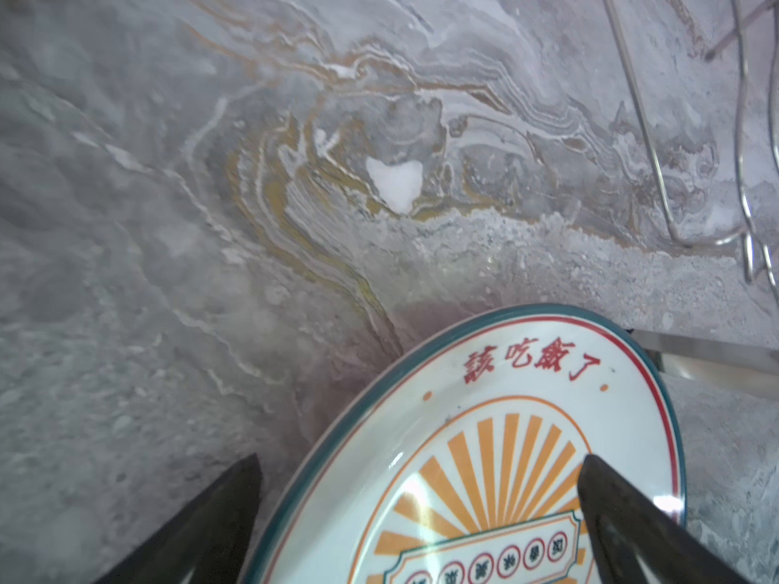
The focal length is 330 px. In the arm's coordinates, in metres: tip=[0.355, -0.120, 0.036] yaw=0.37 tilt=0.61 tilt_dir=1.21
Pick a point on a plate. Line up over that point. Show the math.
Plate: at (431, 493)
Going straight down, the gripper lands at: (395, 449)
Error right in the image: about 0.015 m
Error up in the image: about -0.020 m
Image right, in the arm's axes = (cos(yaw), sin(yaw)) = (cos(0.37), sin(0.37)) = (0.932, 0.362)
Image up, in the arm's axes = (-sin(yaw), cos(yaw)) = (-0.362, 0.932)
Move = error right * image right + error up * image up = 0.015 * (0.932, 0.362) + (-0.020) * (-0.362, 0.932) = (0.021, -0.013) m
New position = tip + move = (0.355, -0.120) + (0.021, -0.013) = (0.376, -0.133) m
Length of the move = sqrt(0.021^2 + (-0.013)^2) = 0.025 m
Lined up already (within 0.02 m)? 0.025 >= 0.02, so no
